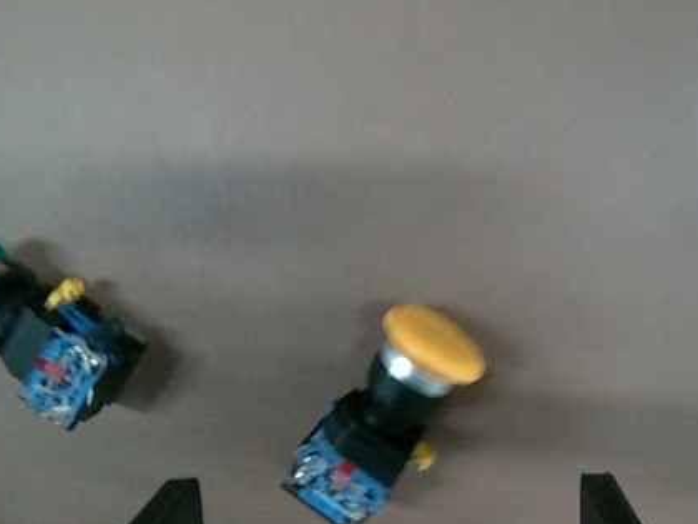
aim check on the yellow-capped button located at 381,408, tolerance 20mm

Yes.

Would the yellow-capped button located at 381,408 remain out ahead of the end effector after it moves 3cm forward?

Yes.

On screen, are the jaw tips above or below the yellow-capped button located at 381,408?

Below.

